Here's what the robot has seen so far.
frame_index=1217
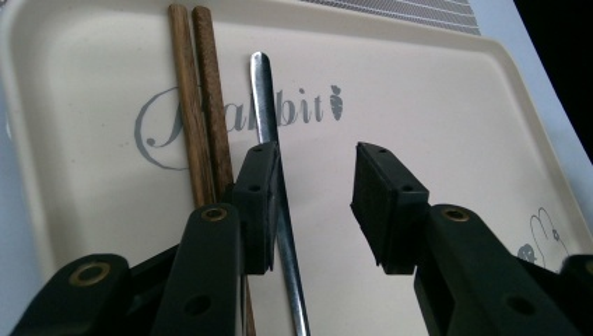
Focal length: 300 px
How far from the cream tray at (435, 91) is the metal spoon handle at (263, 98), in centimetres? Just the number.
14.8
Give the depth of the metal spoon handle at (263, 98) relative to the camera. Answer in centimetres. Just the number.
13.1
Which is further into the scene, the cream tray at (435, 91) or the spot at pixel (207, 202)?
cream tray at (435, 91)
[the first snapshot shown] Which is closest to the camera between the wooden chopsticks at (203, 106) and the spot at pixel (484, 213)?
wooden chopsticks at (203, 106)
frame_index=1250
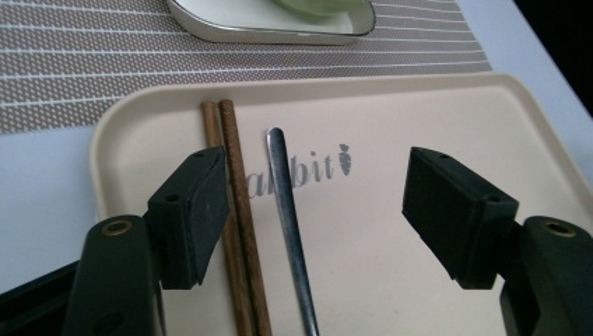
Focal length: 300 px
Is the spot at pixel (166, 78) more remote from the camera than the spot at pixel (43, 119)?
yes
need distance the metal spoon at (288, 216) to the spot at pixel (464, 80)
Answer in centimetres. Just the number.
21.4
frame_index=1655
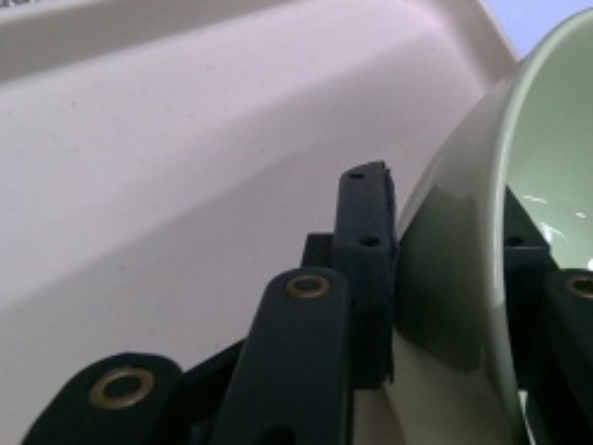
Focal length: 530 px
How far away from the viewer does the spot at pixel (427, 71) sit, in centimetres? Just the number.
15.5
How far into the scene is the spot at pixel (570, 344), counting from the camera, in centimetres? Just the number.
5.6
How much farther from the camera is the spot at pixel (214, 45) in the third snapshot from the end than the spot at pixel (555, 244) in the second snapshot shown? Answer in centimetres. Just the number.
5.9
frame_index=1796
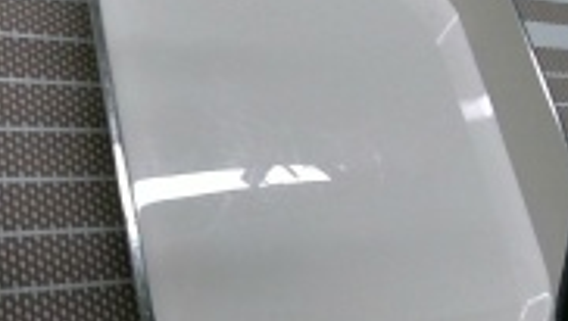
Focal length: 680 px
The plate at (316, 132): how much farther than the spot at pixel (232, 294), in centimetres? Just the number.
3.5
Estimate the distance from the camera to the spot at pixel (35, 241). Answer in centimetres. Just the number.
14.4
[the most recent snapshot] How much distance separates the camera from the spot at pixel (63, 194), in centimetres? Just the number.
15.2
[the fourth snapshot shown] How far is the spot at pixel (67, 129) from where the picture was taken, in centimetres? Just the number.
15.9
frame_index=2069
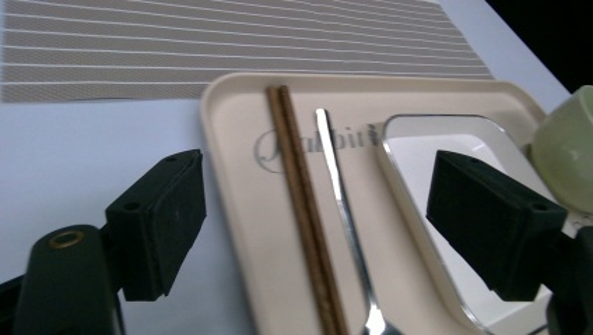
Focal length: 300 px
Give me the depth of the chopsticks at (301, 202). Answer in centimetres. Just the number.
16.9
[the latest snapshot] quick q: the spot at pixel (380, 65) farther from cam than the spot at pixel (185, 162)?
yes
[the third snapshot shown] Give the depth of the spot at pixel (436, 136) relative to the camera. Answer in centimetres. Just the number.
14.9
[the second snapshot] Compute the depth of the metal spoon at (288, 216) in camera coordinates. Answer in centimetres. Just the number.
15.0
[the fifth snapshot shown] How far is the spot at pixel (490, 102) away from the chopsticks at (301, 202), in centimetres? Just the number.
27.8
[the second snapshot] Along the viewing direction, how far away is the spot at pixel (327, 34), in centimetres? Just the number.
19.6
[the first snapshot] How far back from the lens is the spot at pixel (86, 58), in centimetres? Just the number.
9.7
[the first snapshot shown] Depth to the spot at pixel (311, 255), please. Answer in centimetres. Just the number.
12.4
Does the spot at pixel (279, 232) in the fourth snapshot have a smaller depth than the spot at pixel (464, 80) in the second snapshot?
yes
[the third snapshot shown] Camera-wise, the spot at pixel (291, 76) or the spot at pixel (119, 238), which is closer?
spot at pixel (119, 238)
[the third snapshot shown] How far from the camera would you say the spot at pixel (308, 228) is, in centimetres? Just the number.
12.6
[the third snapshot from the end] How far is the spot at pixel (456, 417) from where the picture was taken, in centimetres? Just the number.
7.2
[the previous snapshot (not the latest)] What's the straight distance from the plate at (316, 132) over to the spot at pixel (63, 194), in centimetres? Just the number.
7.5
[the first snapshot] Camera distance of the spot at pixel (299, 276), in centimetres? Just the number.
11.8
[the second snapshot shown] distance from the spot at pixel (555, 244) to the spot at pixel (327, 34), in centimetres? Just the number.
17.2
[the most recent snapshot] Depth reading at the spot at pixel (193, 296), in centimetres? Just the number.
13.4
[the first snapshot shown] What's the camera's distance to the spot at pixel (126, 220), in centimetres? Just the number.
9.1
